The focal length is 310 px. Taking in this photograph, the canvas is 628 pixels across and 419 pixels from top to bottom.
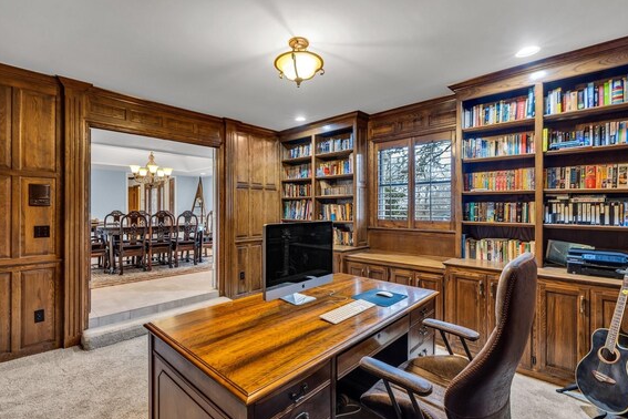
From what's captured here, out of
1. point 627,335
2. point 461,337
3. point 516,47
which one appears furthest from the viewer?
point 516,47

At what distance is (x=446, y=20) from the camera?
2131 mm

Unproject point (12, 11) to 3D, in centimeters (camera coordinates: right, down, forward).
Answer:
(-191, -125, 191)

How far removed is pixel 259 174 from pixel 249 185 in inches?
10.7

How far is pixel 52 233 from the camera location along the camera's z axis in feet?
9.46

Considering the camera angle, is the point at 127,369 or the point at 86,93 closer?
the point at 127,369

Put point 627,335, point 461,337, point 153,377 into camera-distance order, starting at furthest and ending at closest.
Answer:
point 627,335 → point 461,337 → point 153,377

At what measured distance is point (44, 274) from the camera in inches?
111

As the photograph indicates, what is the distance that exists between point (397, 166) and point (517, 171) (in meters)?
1.30

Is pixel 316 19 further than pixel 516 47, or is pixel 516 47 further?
pixel 516 47

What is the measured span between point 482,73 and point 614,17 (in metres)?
0.89

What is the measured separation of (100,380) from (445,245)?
11.7ft

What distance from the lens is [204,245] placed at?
23.5ft

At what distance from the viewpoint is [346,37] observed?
7.51 feet

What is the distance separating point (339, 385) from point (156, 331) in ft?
4.78

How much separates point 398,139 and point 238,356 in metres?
3.37

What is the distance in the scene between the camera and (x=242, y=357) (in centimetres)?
123

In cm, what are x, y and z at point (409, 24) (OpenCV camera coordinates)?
(63, -124, 217)

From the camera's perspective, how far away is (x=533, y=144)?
114 inches

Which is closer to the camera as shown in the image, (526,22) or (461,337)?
(461,337)

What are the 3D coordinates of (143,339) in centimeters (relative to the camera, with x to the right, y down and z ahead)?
(-181, 138, 319)

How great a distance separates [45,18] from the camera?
198cm

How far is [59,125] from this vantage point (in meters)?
2.93
